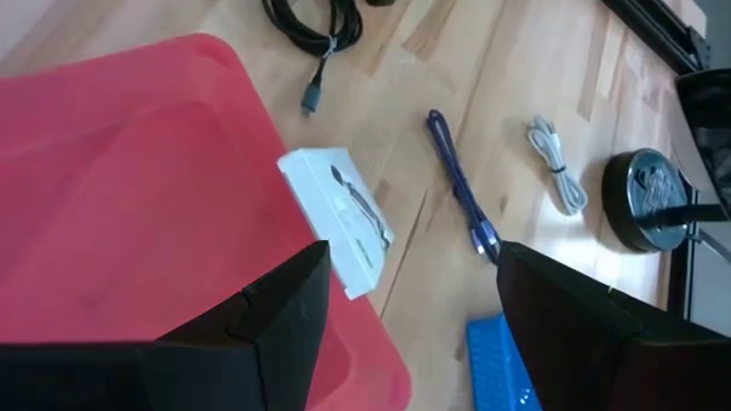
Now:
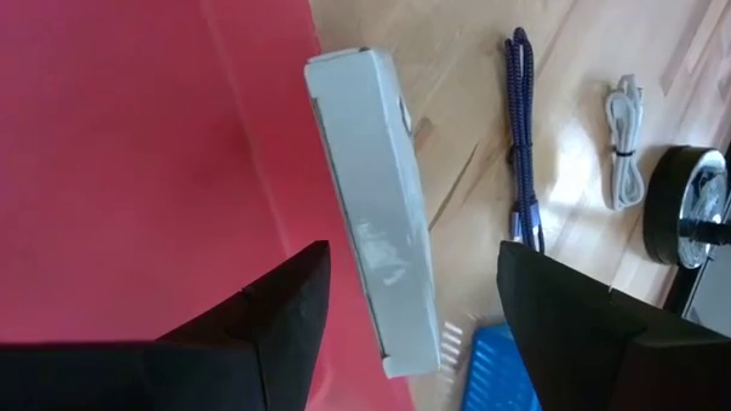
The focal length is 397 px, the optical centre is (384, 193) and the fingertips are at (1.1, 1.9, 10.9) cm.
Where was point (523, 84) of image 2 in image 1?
[447, 143]
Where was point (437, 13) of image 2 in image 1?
[374, 118]
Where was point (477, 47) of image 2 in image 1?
[408, 129]
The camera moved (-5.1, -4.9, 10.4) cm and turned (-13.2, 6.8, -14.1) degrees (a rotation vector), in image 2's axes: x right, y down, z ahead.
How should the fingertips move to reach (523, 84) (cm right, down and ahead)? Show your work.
Same point in image 1: (447, 143)
Lens distortion: small
Without the rotation = (447, 143) rotated by (13.2, -6.8, 14.1) degrees = (424, 60)
Disparity in x = 424 − 523 = -99 px
Pixels from centre = 424 − 384 = 40 px
Depth = (focal length × move right − pixels from centre × move ahead) ÷ disparity = (397 × (-5.1) − 40 × 10.4) ÷ (-99) = (-2024.7 − 416) ÷ (-99) = -2440.7 ÷ (-99) = 24.7 cm
Right of the camera = (x − centre x) × depth ÷ focal length = (523 − 384) × 24.7 ÷ 397 = 8.6 cm
Down from the camera = (y − centre y) × depth ÷ focal length = (84 − 193) × 24.7 ÷ 397 = -6.8 cm
From the fingertips = (right, down, depth) − fingertips = (8.6, -6.8, 24.7) − (1.1, 1.9, 10.9) = (7.5, -8.7, 13.8) cm
Between the fingers? no
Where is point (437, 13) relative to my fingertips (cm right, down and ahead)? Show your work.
Same point in image 1: (374, 118)
Lens distortion: small
Without the rotation = (374, 118) rotated by (13.2, -6.8, 14.1) degrees = (356, 11)
Disparity in x = 356 − 437 = -81 px
Pixels from centre = 356 − 384 = -28 px
Depth = (focal length × move right − pixels from centre × move ahead) ÷ disparity = (397 × (-5.1) − (-28) × 10.4) ÷ (-81) = (-2024.7 − (-291.2)) ÷ (-81) = -1733.5 ÷ (-81) = 21.4 cm
Right of the camera = (x − centre x) × depth ÷ focal length = (437 − 384) × 21.4 ÷ 397 = 2.9 cm
Down from the camera = (y − centre y) × depth ÷ focal length = (13 − 193) × 21.4 ÷ 397 = -9.7 cm
From the fingertips = (right, down, depth) − fingertips = (2.9, -9.7, 21.4) − (1.1, 1.9, 10.9) = (1.8, -11.6, 10.5) cm
Between the fingers? no
